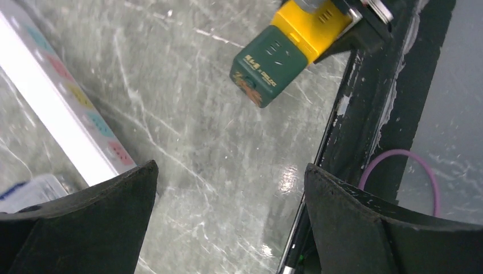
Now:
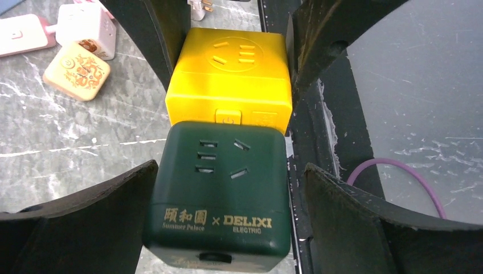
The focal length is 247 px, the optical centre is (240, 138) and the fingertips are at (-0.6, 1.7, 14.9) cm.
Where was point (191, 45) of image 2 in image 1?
out of view
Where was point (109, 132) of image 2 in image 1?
[186, 12]
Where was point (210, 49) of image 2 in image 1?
out of view
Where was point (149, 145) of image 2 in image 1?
[220, 43]
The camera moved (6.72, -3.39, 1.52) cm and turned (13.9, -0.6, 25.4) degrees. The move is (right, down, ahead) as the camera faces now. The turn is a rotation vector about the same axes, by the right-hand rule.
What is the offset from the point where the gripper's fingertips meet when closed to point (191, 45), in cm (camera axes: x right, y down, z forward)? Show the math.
Match in image 1: out of view, so can't triangulate
Depth by eye ≈ 13.1 cm
Right of the camera = (x - centre x) * depth / focal length = (191 - 240) * 13.1 / 247 = -2.6 cm
Down from the camera = (y - centre y) * depth / focal length = (45 - 138) * 13.1 / 247 = -4.9 cm
Offset = (right, down, depth) - fingertips = (-2.6, -4.9, 13.1) - (-0.6, 1.7, 14.9) = (-2.0, -6.6, -1.8) cm
Between the fingers? no
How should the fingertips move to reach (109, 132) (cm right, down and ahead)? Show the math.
Match in image 1: (186, 12)
Lens distortion: small
Without the rotation = (186, 12) rotated by (-13.9, 0.6, -25.4) degrees = (160, 110)
Parallax in x = 160 - 109 = 51 px
Pixels from centre = 160 - 240 = -80 px
Depth = (focal length * move right - pixels from centre * move ahead) / parallax = (247 * 6.72 - (-80) * 1.52) / 51 = (1659.84 - (-121.6)) / 51 = 1781.44 / 51 = 34.9 cm
Right of the camera ≈ -18.8 cm
Down from the camera ≈ -0.8 cm
Offset = (right, down, depth) - fingertips = (-18.8, -0.8, 34.9) - (-0.6, 1.7, 14.9) = (-18.2, -2.5, 20.0) cm
Between the fingers? no
